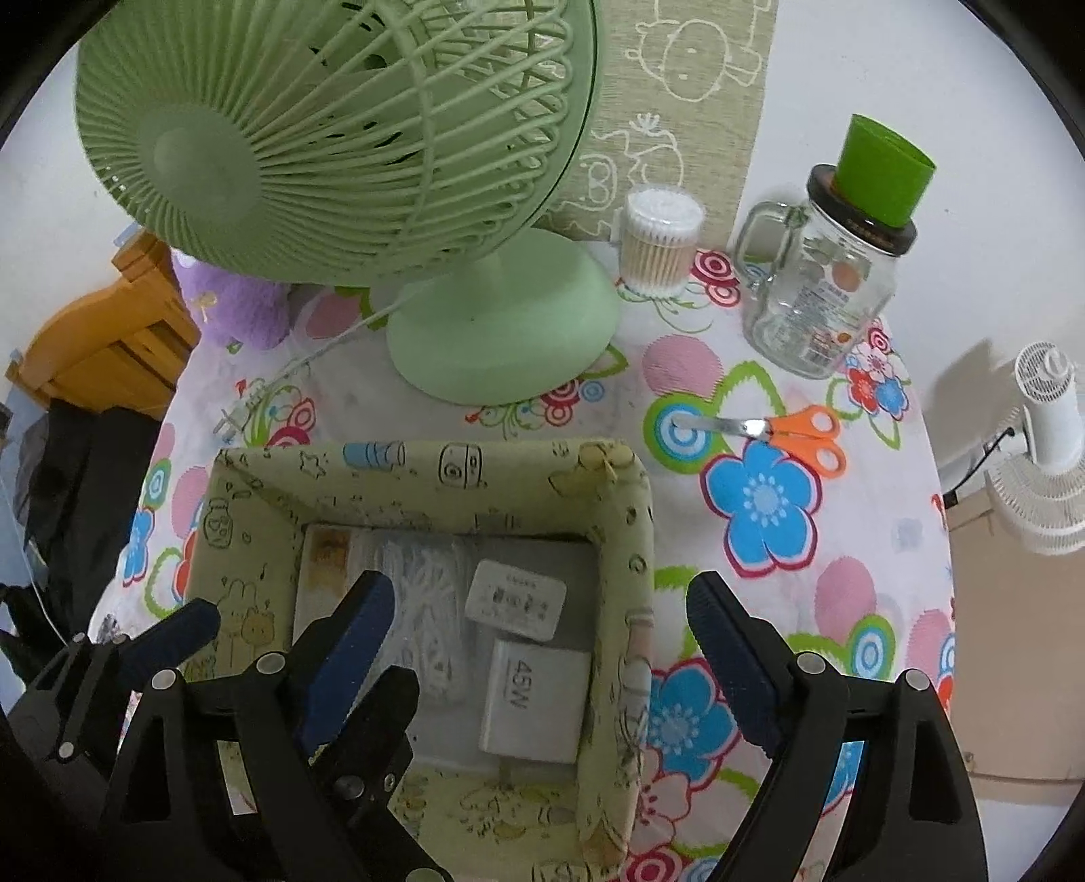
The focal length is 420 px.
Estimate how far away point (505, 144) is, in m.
0.085
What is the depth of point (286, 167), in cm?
7.4
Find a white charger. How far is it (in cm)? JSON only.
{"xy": [535, 699], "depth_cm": 16.7}
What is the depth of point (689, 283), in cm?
30.0
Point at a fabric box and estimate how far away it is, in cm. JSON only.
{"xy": [624, 515], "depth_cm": 13.6}
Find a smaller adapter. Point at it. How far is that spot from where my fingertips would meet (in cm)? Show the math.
Where the fingertips would meet: at (542, 579), depth ~ 12.9 cm
Smaller adapter: at (515, 600), depth ~ 16.7 cm
Forward = object depth - fingertip depth = 16.7 - 12.9 = 3.8 cm
Right of the fingertips ~ -1.1 cm
Down from the fingertips ~ 2.0 cm
Total distance = sqrt(forward**2 + right**2 + down**2) = sqrt(3.8**2 + (-1.1)**2 + 2.0**2) = 4.4 cm
